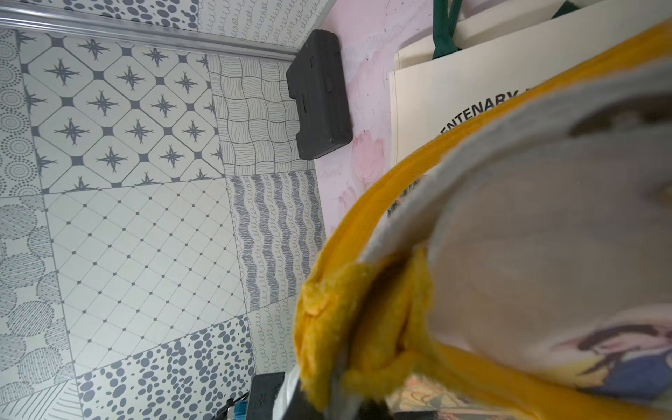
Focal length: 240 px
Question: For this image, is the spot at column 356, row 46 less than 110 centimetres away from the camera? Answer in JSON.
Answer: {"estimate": true}

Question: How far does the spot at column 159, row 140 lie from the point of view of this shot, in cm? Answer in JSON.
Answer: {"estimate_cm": 57}

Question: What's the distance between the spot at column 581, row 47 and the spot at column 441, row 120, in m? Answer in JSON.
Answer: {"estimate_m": 0.14}

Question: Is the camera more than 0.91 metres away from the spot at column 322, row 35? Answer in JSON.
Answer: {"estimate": false}

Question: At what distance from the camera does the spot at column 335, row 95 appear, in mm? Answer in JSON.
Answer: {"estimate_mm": 511}

